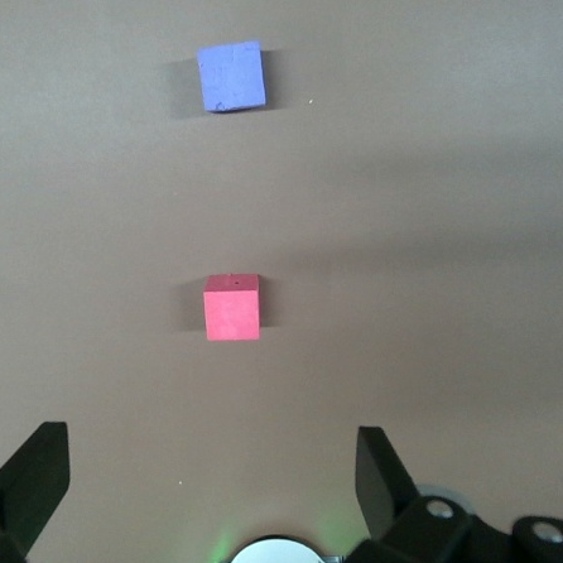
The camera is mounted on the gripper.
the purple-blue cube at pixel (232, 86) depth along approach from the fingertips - 0.333m
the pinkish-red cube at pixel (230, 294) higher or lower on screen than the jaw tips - higher
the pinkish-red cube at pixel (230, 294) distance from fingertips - 0.380m
